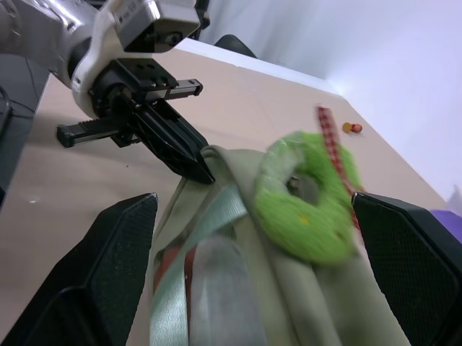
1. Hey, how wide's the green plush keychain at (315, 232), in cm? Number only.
4.3
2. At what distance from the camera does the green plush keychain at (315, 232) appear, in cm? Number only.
12.0
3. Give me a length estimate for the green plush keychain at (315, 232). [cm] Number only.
6.5
